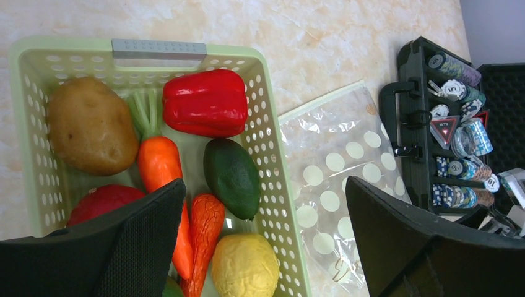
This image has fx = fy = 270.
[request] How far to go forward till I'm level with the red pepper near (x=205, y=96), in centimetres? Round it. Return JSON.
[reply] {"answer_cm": 13}
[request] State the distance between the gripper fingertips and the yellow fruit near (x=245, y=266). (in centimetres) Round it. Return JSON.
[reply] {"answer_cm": 14}
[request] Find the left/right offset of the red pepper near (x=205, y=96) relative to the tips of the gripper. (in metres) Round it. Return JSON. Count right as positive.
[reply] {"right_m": -0.06}
